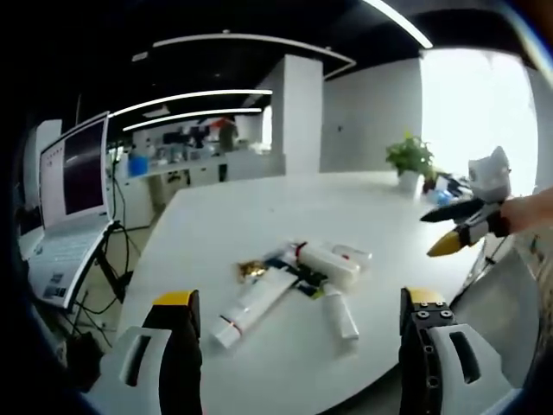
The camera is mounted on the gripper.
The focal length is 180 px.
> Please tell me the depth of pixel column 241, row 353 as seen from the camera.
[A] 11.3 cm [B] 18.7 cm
[B] 18.7 cm
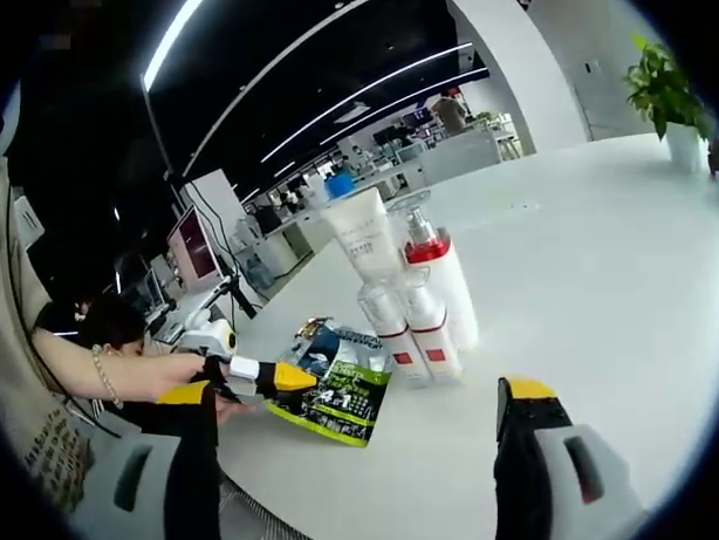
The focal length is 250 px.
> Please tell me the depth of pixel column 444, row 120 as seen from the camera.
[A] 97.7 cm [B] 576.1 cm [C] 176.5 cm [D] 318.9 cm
[D] 318.9 cm
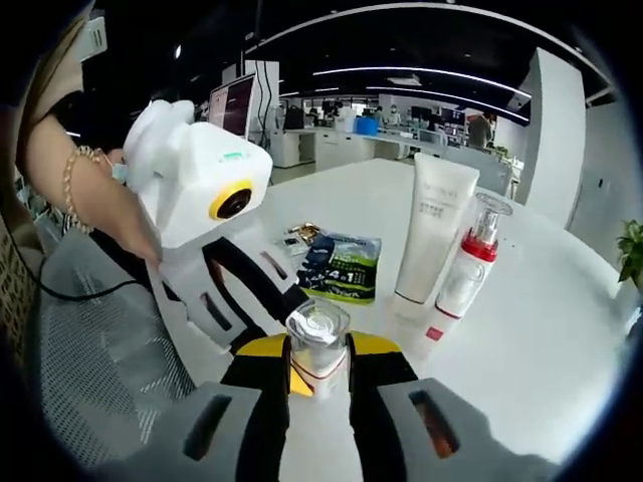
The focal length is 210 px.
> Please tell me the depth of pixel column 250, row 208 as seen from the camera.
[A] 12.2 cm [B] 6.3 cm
[A] 12.2 cm
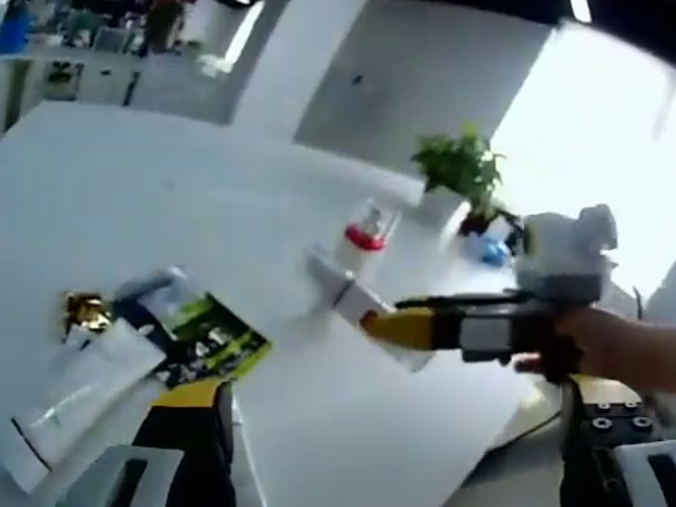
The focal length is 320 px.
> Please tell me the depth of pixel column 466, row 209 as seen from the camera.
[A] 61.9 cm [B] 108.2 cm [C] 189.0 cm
[B] 108.2 cm
